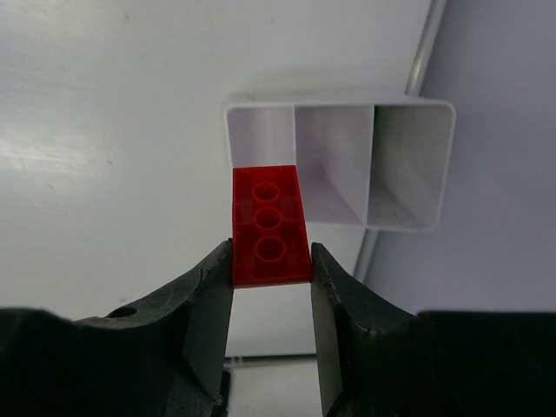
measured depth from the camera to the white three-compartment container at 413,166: 277 millimeters
